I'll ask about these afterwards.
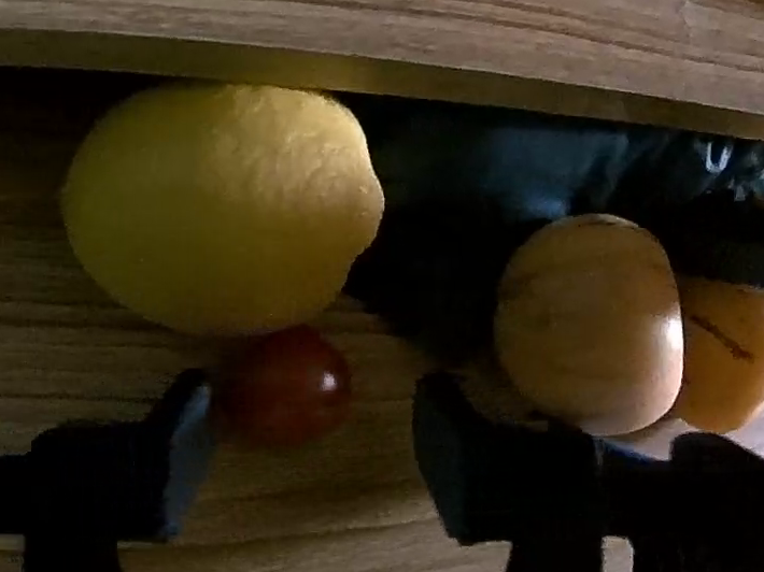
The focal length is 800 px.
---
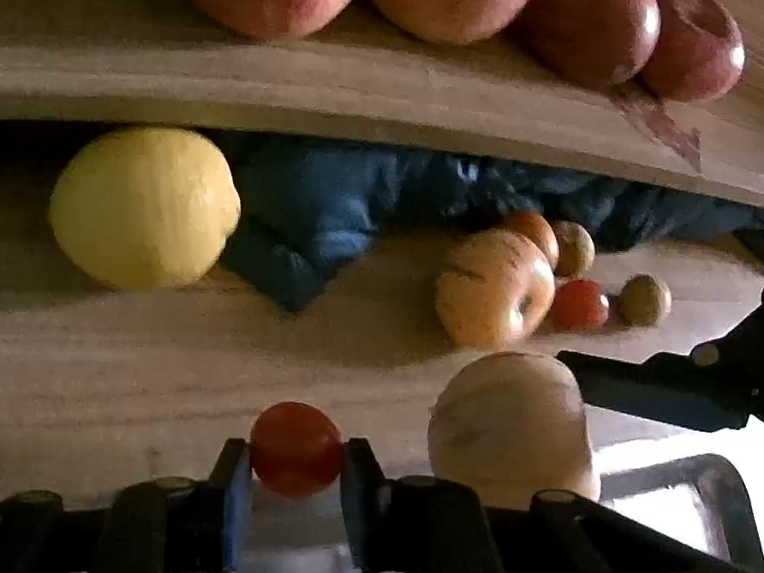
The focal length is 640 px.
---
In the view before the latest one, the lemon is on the left.
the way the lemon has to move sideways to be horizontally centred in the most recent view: right.
